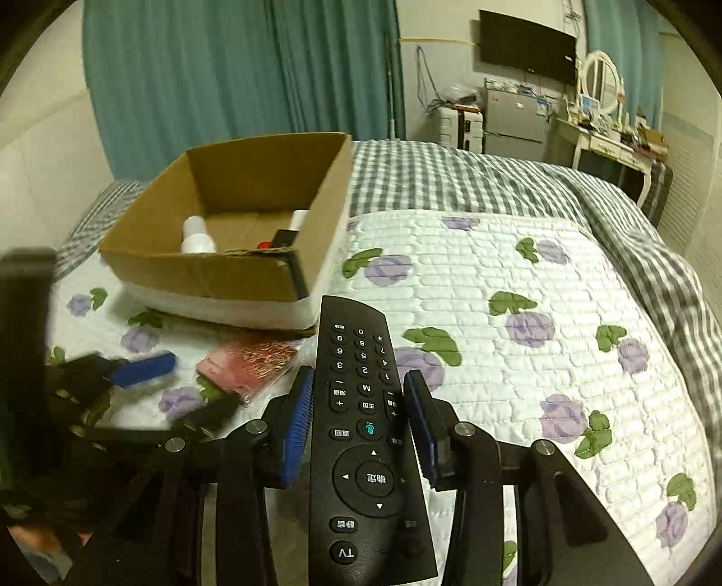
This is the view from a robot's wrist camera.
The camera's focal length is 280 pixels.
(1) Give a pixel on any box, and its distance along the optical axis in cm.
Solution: (x=235, y=253), 15.4cm
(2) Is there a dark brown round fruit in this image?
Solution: no
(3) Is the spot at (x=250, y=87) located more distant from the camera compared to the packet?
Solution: yes
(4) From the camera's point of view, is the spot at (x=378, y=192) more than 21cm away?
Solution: yes
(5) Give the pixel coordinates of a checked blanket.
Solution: (x=451, y=176)
